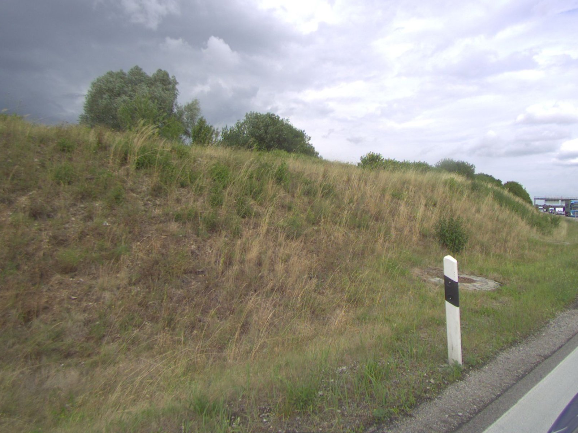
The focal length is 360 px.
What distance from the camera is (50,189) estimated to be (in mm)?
6244

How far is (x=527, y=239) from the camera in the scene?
57.9 ft

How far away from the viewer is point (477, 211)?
18.4m

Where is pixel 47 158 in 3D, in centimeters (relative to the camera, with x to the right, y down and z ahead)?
(-450, -105, 689)

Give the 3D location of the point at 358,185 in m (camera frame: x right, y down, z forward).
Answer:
(2.54, -1.09, 12.95)

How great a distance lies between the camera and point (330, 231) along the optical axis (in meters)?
8.83

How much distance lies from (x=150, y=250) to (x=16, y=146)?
3.23 m

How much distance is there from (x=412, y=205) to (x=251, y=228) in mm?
8384

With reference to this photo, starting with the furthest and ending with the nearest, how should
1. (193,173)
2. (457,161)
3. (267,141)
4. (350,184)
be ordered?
(457,161) → (267,141) → (350,184) → (193,173)

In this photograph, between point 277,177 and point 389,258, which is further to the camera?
point 277,177

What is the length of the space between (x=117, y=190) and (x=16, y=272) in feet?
7.57

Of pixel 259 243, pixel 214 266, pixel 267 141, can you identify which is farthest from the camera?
pixel 267 141

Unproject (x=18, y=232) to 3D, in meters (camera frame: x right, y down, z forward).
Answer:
(-3.72, 0.22, 5.12)

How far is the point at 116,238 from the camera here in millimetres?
5928

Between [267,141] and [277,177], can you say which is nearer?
[277,177]

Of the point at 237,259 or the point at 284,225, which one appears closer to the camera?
the point at 237,259

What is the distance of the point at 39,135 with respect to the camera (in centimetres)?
742

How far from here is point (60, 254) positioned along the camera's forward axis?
5.18m

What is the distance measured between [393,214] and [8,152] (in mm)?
10364

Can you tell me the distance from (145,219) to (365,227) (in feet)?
19.6

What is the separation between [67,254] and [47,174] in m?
2.06

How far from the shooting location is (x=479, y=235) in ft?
47.2

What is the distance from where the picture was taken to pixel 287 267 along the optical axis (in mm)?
6822
